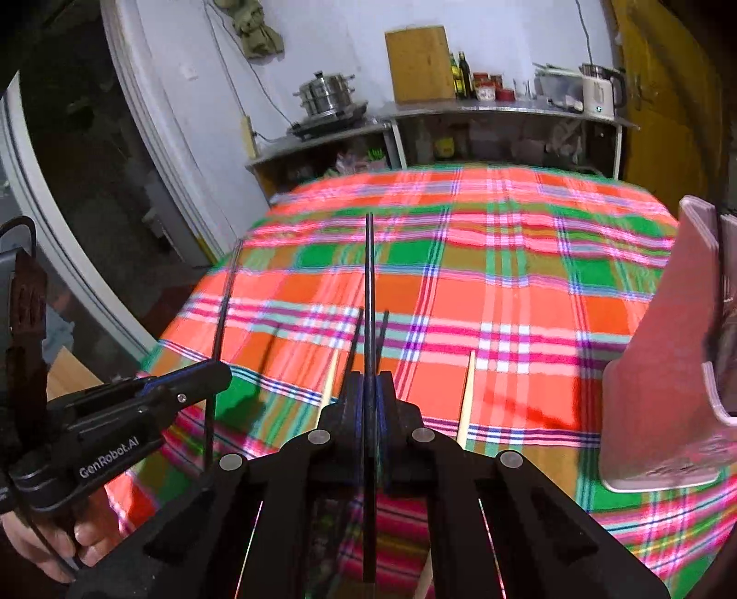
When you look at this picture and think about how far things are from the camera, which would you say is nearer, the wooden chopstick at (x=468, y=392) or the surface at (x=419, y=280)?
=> the wooden chopstick at (x=468, y=392)
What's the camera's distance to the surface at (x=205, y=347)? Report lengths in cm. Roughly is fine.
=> 28cm
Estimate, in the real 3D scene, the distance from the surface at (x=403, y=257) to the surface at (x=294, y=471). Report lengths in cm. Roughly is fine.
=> 24cm
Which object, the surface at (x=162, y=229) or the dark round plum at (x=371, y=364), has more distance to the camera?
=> can't see any dark round plum
